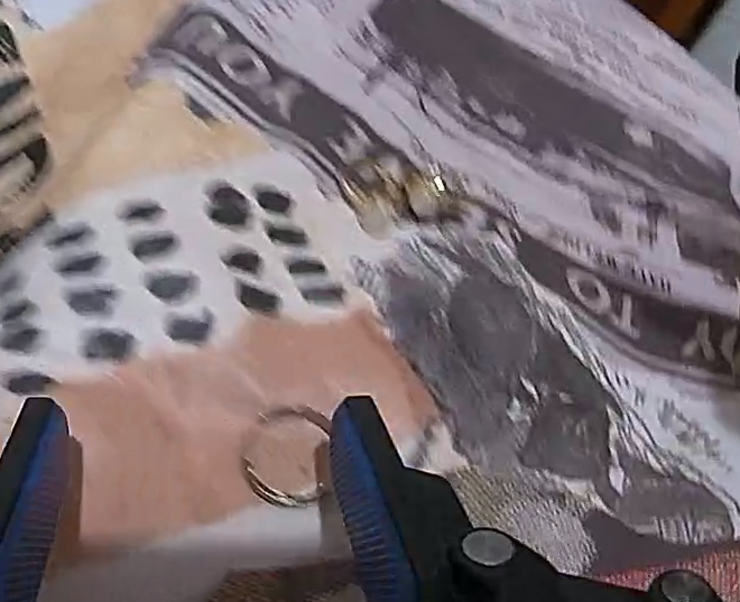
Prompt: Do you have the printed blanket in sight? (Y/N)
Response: Y

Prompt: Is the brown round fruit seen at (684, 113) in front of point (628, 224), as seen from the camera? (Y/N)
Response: I don't see a brown round fruit.

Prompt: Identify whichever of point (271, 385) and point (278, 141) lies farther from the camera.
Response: Point (278, 141).

